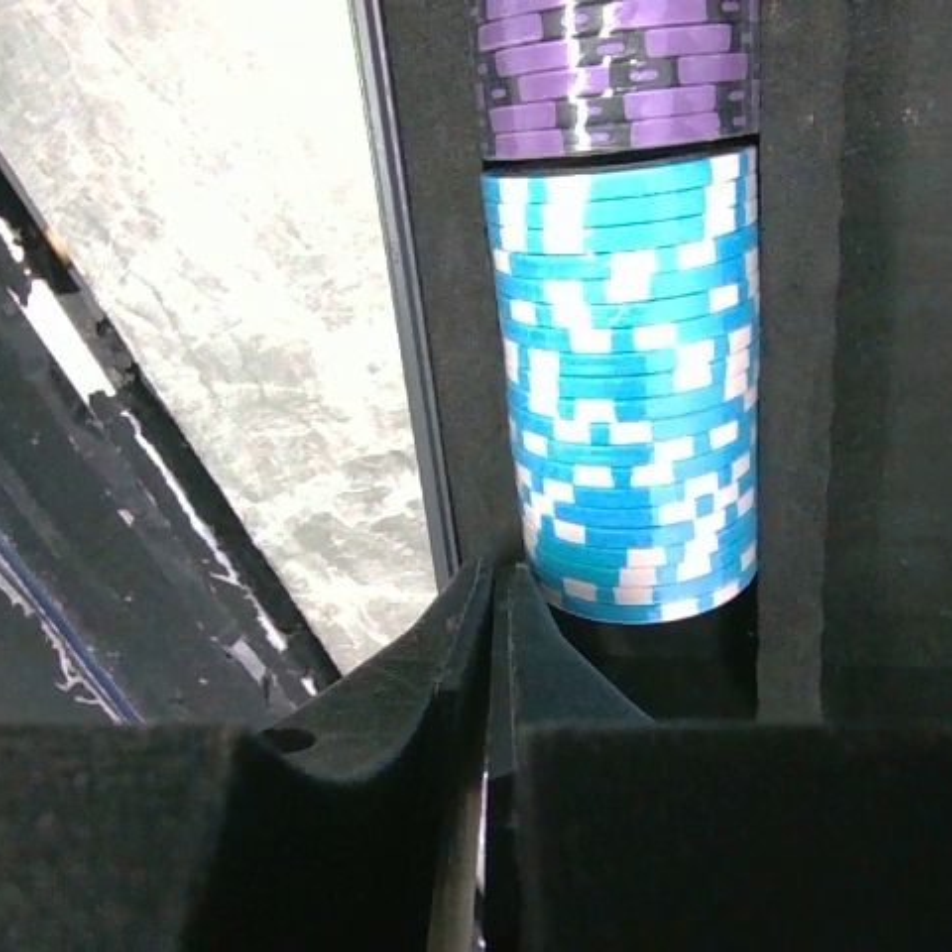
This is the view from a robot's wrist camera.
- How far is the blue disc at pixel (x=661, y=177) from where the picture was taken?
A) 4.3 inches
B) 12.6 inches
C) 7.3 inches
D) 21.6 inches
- A) 4.3 inches
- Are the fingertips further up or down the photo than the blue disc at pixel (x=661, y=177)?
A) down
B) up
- A) down
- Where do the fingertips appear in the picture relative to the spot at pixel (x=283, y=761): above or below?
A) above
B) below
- A) above
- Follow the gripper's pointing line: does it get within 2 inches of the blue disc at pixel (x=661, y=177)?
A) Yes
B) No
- B) No
